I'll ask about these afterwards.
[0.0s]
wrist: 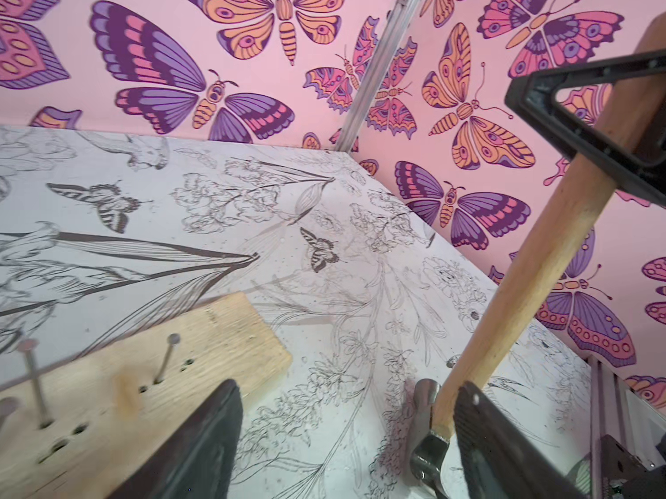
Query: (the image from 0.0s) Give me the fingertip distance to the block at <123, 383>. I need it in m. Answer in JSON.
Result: {"result_m": 0.173}
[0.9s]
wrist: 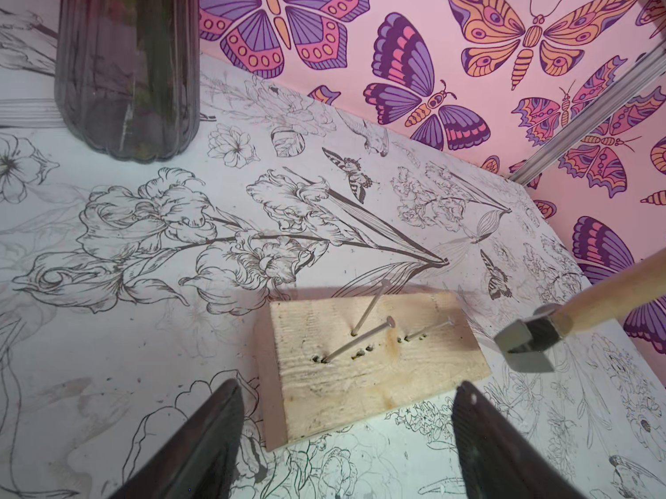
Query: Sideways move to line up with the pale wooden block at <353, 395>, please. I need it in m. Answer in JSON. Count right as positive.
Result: {"right_m": 0.002}
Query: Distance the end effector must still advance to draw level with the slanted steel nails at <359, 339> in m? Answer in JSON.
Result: {"result_m": 0.100}
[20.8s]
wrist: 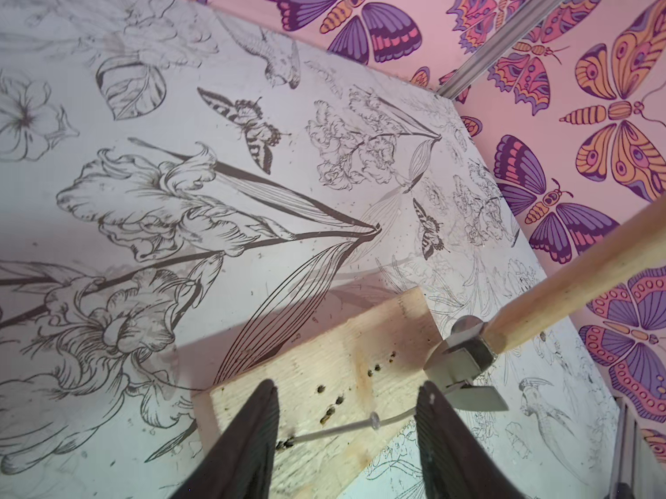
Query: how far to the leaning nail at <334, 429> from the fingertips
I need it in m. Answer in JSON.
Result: {"result_m": 0.109}
